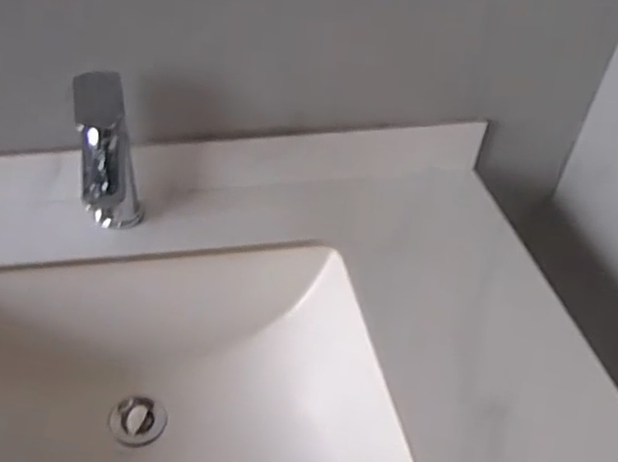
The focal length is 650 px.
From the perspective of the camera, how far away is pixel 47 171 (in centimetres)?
63.6

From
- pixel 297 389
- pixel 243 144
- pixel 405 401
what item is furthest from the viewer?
pixel 243 144

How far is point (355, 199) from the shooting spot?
2.484 feet

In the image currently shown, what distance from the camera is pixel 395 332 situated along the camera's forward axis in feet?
1.915

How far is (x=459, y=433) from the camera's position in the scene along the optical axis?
516 millimetres

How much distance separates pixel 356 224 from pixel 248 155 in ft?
0.485

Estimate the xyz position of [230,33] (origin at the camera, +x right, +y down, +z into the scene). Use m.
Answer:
(-0.088, -0.216, 0.713)

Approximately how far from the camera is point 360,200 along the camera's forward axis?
0.757 m

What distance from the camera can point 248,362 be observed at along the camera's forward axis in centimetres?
63.5

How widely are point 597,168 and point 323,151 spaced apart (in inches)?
11.80

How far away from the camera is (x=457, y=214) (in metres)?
0.735

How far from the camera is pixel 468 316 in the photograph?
59.8 centimetres

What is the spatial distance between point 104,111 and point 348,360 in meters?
0.315

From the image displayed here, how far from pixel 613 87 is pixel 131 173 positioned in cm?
51.2

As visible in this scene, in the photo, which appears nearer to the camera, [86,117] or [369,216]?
[86,117]

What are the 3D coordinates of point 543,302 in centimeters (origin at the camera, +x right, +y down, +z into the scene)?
(20.8, 6.6, 61.0)

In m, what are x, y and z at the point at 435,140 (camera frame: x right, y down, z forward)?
(0.138, -0.099, 0.747)

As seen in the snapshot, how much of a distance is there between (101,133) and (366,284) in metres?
0.289

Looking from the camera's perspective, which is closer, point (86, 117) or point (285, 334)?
point (86, 117)

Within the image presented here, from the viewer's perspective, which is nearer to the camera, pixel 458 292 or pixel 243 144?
pixel 458 292

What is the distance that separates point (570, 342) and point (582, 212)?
0.258 m

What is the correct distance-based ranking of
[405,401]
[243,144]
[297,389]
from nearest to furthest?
[405,401] < [297,389] < [243,144]

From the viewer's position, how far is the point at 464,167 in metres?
0.752
